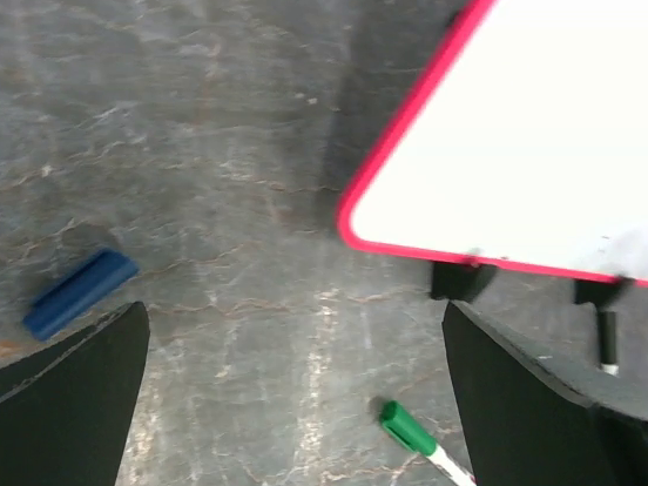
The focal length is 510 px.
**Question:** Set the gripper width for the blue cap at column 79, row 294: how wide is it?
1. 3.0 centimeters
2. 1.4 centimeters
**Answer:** 2

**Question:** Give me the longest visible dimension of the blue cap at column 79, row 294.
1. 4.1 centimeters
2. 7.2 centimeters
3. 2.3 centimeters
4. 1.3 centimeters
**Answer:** 1

